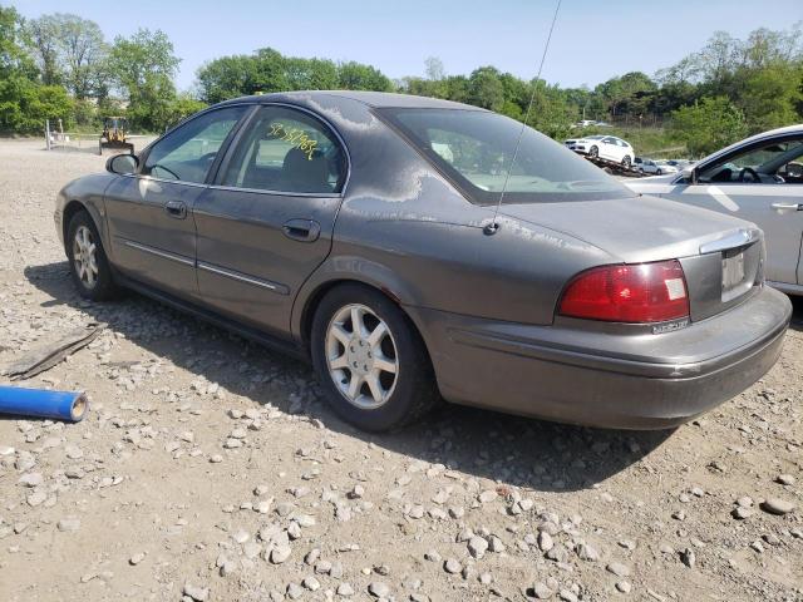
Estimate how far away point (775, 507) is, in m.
2.58
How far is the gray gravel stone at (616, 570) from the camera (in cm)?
222.5
